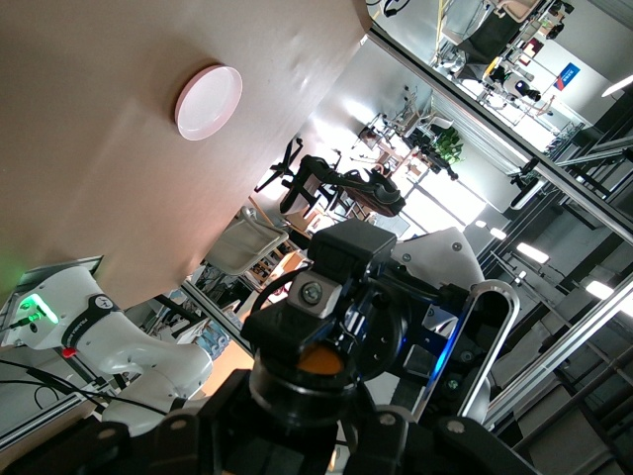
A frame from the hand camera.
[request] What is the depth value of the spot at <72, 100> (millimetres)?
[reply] approx. 575 mm
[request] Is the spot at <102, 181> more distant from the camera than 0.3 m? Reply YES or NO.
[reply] YES
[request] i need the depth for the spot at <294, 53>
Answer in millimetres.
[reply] approx. 997 mm
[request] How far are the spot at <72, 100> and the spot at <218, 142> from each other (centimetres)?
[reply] approx. 43.9 cm
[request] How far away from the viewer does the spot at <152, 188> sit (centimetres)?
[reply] approx. 90.7 cm
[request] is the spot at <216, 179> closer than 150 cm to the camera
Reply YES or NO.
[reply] YES
